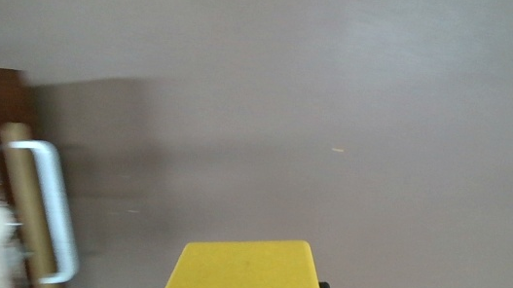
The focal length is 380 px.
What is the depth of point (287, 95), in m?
0.507
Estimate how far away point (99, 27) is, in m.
0.510
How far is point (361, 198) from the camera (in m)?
0.525
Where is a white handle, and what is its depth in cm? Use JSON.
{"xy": [45, 154], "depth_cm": 41.0}
